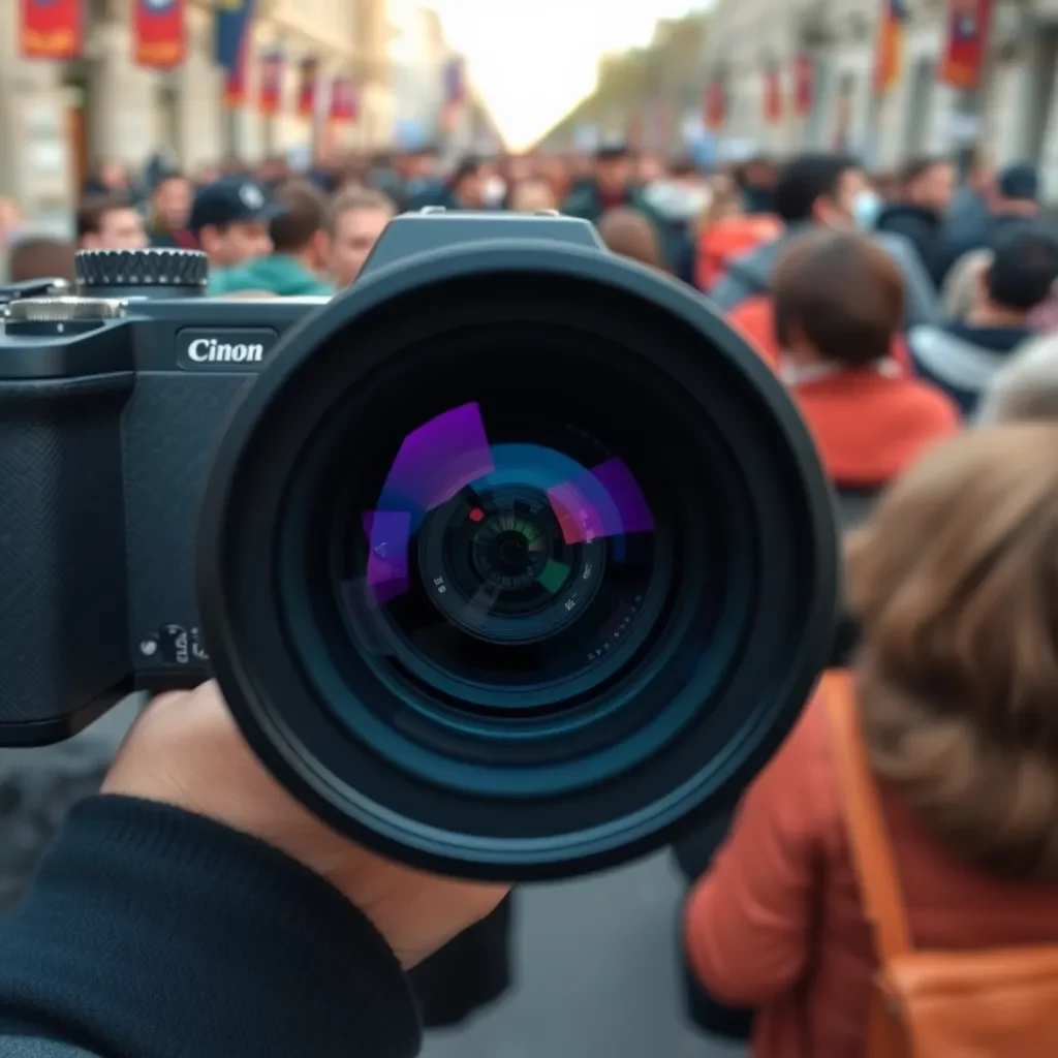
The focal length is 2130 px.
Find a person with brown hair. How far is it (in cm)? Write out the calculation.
Position in the image: (852, 358)
Opposite edges: (810, 232), (889, 478)
Size in the image = √((889 - 810)² + (478 - 232)²) = 258 px
Real size ≈ 47.6 cm
Depth = focal length · real size / size in the image = 2130 · 47.6 / 258 = 393.0 cm
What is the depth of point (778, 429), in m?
2.263
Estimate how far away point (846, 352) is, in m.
3.920
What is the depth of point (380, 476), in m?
2.395
